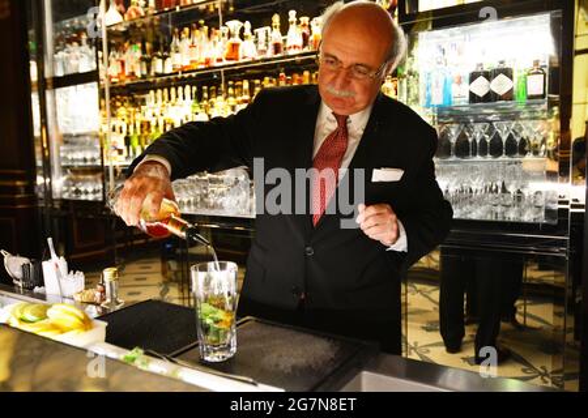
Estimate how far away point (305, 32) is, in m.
3.525
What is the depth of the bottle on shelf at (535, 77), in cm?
264.1
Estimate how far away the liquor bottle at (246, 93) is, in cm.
379.9
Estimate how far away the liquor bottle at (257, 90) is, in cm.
377.2
